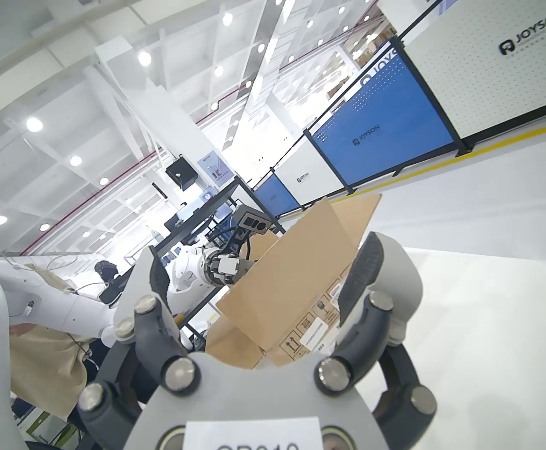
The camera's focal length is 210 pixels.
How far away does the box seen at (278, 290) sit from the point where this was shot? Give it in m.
About 0.314 meters
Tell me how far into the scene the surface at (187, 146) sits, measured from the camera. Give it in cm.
About 396.5 centimeters
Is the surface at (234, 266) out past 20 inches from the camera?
No
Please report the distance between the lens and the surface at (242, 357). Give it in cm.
About 35.0 centimeters
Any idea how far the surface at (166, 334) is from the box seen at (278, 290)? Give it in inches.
About 10.1 inches
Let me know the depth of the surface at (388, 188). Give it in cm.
About 248.4 centimeters
